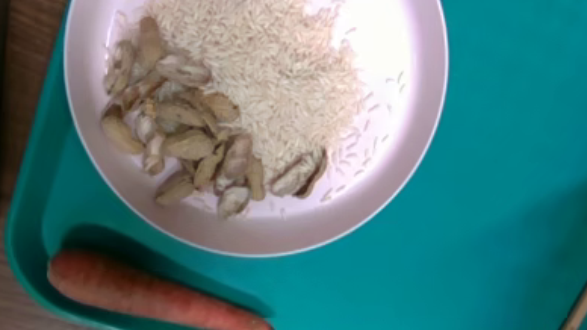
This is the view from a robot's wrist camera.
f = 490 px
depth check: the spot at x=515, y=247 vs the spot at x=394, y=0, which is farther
The spot at x=515, y=247 is further away.
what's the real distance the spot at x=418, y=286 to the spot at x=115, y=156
roughly 19.4 centimeters
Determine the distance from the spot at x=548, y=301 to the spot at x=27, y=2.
It's about 34.9 centimeters.
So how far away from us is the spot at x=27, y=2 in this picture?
I'd say 24.3 centimeters.
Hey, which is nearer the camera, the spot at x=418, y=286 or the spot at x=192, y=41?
That's the spot at x=192, y=41.
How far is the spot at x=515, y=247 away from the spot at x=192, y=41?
Around 22.6 centimeters, point to point.
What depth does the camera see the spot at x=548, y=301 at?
31.7 centimeters, roughly.
